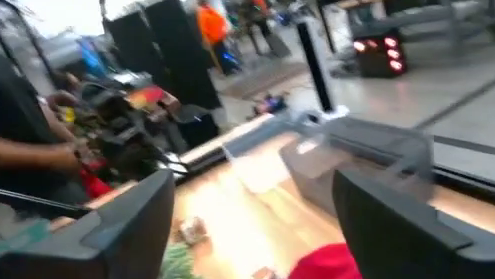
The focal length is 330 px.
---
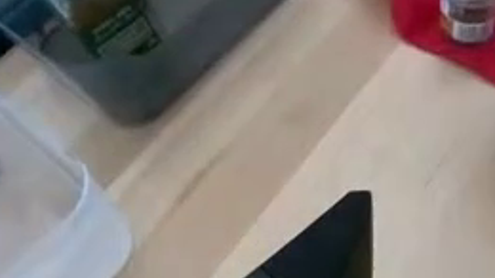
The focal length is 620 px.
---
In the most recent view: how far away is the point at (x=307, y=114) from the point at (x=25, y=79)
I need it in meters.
0.2 m
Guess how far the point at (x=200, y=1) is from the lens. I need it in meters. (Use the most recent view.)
0.5 m
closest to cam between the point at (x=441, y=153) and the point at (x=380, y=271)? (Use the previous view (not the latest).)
the point at (x=380, y=271)
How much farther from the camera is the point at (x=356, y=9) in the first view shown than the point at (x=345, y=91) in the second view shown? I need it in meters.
2.7 m
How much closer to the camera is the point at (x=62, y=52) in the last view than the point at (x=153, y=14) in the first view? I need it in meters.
2.4 m
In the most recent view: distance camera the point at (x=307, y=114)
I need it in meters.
0.4 m
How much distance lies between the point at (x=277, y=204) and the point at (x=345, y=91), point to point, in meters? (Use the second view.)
0.1 m
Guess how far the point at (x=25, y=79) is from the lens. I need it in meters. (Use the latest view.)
0.5 m
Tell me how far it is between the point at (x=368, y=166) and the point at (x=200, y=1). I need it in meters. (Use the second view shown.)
0.2 m
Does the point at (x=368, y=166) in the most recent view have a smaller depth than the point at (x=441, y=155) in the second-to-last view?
yes
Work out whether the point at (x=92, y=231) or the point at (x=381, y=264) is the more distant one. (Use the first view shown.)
the point at (x=381, y=264)
